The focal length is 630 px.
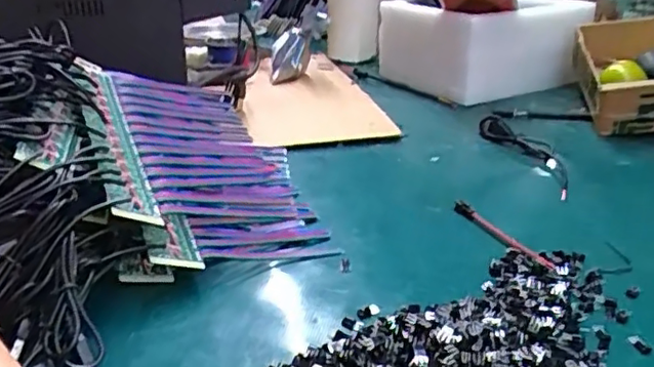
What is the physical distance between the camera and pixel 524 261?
1.331 ft

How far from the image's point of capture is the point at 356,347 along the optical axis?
0.33 meters

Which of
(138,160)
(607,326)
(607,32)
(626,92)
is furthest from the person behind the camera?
(607,32)

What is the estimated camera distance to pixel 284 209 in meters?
0.47

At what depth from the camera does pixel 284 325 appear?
0.36 metres

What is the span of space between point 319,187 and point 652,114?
33.1cm

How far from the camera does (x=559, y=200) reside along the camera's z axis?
498mm

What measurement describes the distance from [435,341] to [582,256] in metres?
0.15

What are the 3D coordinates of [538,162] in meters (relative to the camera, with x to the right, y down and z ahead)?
(0.188, -0.019, 0.561)

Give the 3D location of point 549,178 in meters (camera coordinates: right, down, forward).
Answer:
(0.184, -0.004, 0.521)

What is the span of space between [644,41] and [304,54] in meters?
0.39

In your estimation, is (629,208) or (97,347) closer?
(97,347)

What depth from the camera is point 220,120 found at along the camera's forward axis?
50.1 centimetres

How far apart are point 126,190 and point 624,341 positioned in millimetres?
291

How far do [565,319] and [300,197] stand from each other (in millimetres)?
216

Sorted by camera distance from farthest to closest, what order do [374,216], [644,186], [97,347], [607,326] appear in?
[644,186], [374,216], [607,326], [97,347]

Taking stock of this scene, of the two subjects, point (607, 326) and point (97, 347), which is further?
point (607, 326)

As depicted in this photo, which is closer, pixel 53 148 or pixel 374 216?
pixel 53 148

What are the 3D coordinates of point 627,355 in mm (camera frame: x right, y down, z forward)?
(160, 92, 336)

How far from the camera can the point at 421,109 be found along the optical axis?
67.7 cm

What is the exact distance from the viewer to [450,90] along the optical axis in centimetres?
70.2

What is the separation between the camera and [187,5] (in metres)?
0.55

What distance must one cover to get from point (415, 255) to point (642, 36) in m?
0.47
